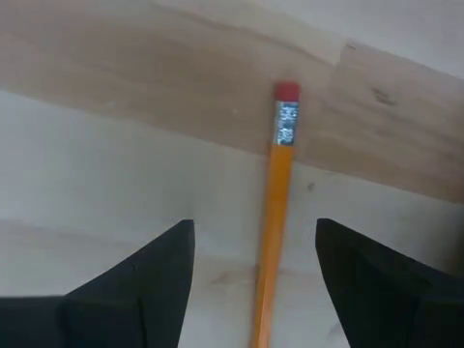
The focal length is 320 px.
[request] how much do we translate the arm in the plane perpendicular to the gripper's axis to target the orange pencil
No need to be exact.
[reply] 0.01 m right and 0.05 m up.
